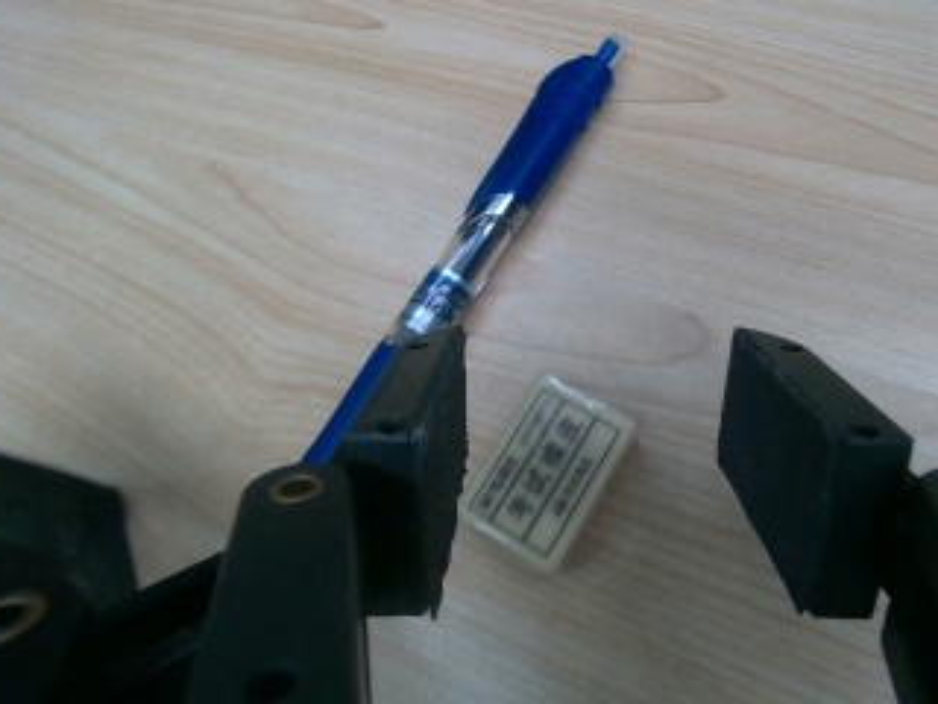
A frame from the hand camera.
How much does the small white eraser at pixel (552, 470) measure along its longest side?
0.031 meters.
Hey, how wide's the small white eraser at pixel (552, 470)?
0.021 meters.
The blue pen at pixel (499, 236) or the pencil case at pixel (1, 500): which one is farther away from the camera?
The blue pen.
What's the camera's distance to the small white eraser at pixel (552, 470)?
0.119 meters.
